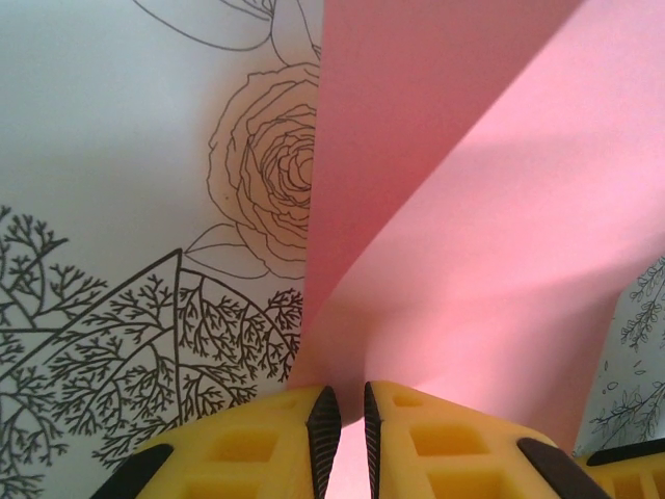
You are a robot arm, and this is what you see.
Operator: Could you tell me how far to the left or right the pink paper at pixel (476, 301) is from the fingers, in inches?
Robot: right by 1.3
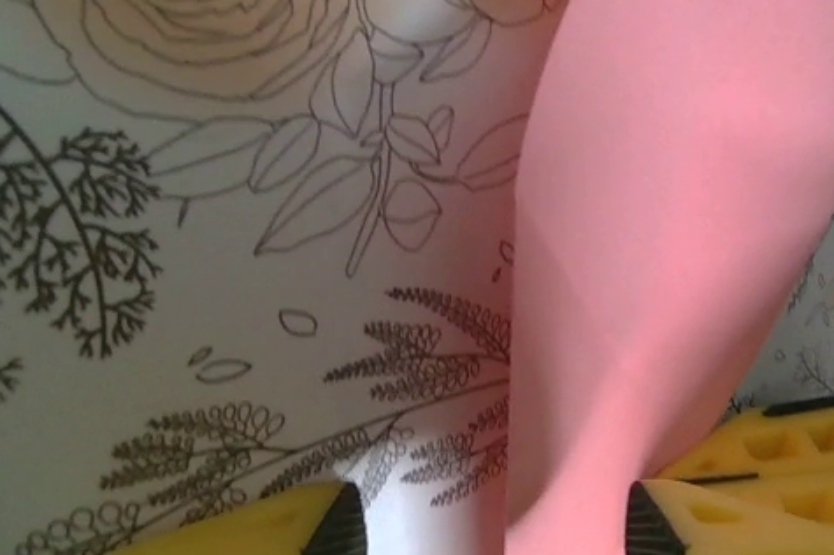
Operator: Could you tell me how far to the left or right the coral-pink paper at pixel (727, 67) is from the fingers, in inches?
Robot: right by 1.6
